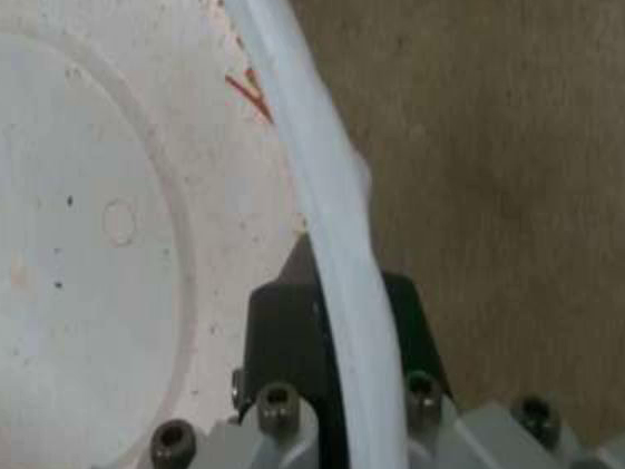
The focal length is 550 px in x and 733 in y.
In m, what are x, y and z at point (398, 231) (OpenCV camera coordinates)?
(0.114, -0.003, 0.736)

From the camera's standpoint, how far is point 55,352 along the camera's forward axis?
0.18 meters

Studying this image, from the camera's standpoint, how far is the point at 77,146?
0.17 m

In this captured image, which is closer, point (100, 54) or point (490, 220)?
point (100, 54)

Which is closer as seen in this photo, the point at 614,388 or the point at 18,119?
the point at 18,119

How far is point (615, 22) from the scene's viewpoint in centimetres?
61.9

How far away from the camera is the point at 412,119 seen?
0.70 metres

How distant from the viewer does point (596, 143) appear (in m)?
0.65

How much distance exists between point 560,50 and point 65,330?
0.62m

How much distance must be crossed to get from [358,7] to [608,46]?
0.946 feet

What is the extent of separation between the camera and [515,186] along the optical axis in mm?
683

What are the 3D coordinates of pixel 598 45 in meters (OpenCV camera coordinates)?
(0.323, -0.161, 0.628)

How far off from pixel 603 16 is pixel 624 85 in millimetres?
64

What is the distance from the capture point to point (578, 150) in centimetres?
65.8

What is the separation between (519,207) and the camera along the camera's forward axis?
27.04 inches

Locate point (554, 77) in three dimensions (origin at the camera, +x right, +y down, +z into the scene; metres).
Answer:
(0.282, -0.138, 0.647)

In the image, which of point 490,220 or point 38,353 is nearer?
point 38,353

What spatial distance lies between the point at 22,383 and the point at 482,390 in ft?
2.16

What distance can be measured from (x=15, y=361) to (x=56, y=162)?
58 millimetres

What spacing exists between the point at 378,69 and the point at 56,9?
57.6 cm

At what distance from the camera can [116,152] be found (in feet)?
0.56
